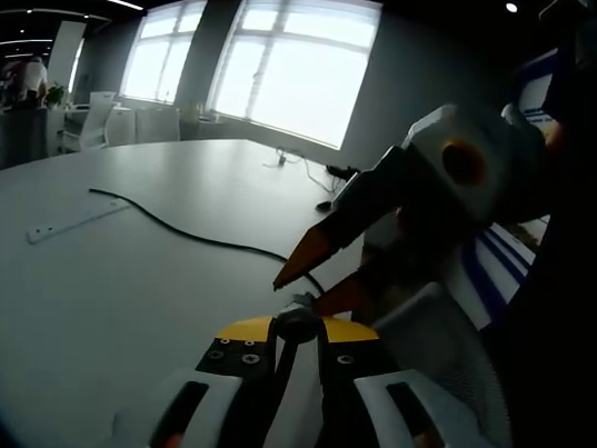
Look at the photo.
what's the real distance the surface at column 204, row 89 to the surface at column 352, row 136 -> 6.9 feet
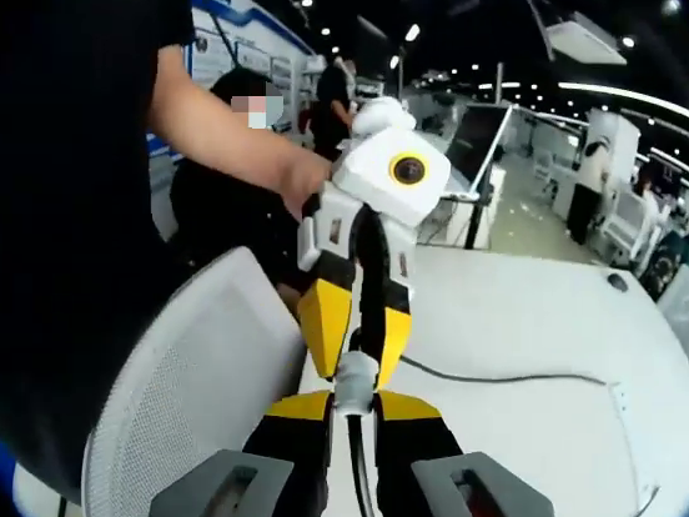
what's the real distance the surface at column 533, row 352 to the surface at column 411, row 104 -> 16.4 feet
